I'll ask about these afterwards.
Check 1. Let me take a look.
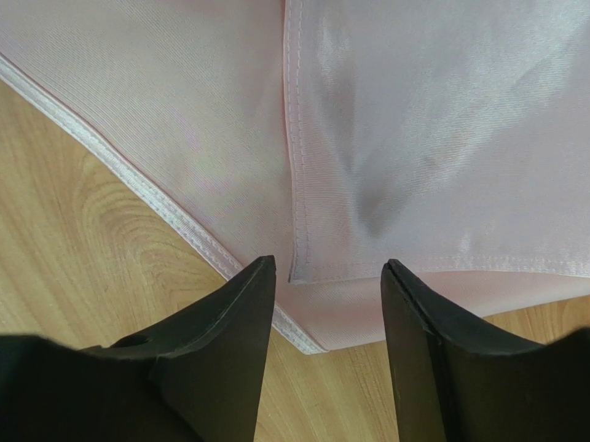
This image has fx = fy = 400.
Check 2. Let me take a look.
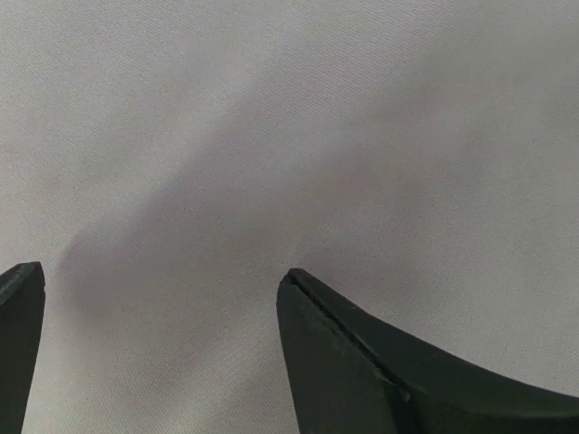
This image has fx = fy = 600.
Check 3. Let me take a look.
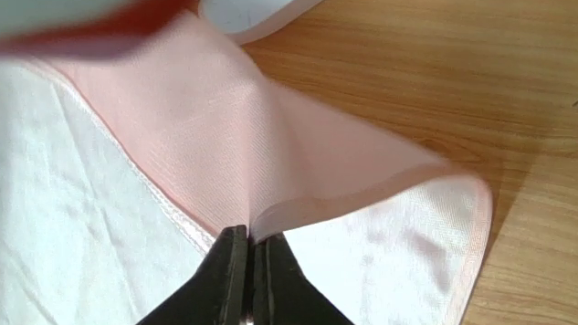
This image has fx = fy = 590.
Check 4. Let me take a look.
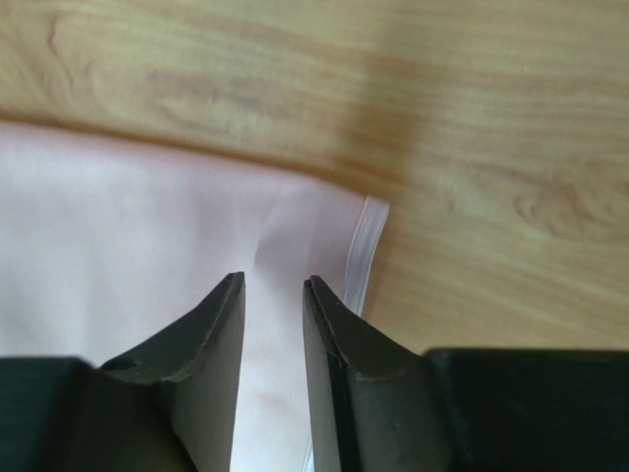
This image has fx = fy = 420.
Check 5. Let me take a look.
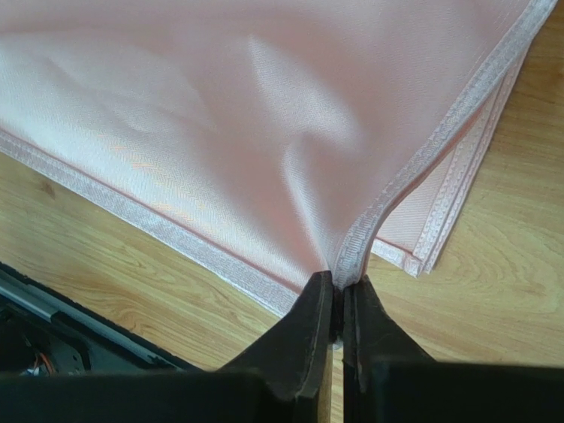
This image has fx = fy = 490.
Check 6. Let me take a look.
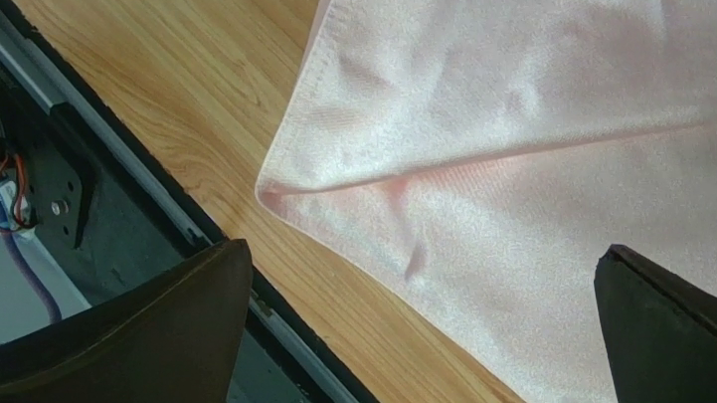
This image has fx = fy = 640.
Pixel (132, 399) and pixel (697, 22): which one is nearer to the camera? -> Pixel (132, 399).
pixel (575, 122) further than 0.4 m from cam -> No.
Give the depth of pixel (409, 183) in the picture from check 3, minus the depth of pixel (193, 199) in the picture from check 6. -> -0.099 m.
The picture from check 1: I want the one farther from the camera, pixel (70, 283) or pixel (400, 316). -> Pixel (70, 283).
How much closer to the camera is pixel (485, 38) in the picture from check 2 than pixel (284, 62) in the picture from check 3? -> 0.141 m.
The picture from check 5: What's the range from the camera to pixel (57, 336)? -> About 0.489 m.
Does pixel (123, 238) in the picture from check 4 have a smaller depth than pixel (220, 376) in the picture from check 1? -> No.
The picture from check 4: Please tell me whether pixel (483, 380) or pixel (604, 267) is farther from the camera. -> Pixel (604, 267).
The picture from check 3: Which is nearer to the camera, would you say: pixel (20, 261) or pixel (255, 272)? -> Pixel (255, 272).
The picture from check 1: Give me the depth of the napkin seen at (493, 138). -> About 0.166 m.
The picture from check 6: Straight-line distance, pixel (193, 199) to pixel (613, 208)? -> About 0.222 m.
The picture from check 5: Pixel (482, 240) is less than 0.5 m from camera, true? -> Yes.
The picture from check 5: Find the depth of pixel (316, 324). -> About 0.100 m.
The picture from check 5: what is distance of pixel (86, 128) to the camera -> About 0.198 m.
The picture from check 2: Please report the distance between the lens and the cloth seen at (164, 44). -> About 0.146 m.
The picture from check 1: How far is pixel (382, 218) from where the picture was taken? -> About 0.172 m.
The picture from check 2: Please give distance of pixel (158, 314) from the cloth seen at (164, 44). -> About 0.070 m.
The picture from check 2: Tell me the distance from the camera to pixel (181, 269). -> About 0.156 m.
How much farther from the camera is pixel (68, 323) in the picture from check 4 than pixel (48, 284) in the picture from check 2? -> 0.036 m.
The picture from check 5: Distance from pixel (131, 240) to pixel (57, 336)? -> About 0.193 m.
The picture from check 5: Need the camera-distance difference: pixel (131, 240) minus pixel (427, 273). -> About 0.135 m.
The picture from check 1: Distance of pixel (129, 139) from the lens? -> About 0.147 m.
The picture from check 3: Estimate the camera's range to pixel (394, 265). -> About 0.259 m.
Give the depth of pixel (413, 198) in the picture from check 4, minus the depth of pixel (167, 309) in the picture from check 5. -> -0.231 m.
